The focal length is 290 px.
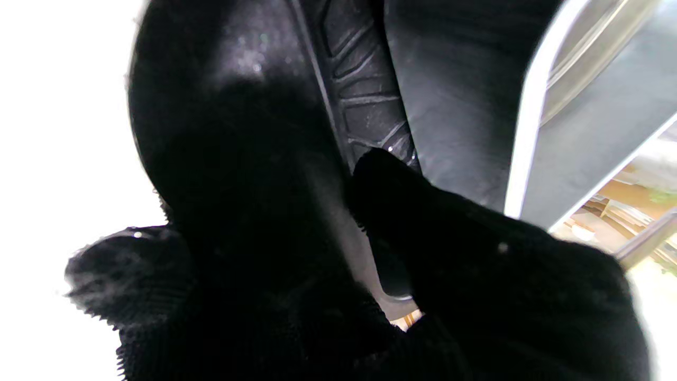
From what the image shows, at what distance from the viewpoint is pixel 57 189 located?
0.154 metres

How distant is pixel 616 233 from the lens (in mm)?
778

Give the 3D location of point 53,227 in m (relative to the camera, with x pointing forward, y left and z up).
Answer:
(0.166, 0.162, -0.020)

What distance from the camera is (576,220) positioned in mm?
824

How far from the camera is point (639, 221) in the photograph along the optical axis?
2.599 ft

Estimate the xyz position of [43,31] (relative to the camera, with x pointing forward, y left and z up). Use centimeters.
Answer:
(11.2, 11.4, 6.4)

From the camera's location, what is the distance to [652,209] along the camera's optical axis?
817 mm

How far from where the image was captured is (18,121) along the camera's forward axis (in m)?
0.127

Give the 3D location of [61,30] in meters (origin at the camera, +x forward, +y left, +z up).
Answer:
(0.114, 0.109, 0.066)

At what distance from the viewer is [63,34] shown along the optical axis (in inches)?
4.53

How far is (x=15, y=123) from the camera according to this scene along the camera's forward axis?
0.127 metres

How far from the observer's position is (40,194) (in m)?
0.151
